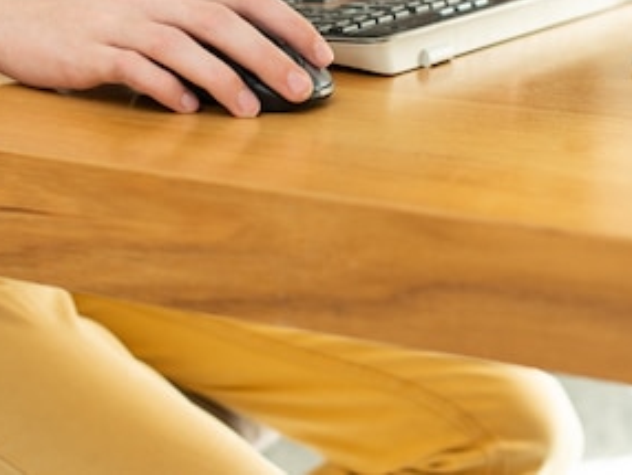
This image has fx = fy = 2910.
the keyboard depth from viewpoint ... 1.63 m.
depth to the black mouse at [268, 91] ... 1.44 m.
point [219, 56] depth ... 1.45 m.
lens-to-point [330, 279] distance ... 1.30 m.
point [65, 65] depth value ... 1.45 m.
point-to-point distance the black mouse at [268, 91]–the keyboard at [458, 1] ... 0.22 m.
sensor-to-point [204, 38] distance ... 1.44 m.
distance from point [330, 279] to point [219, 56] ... 0.18 m.
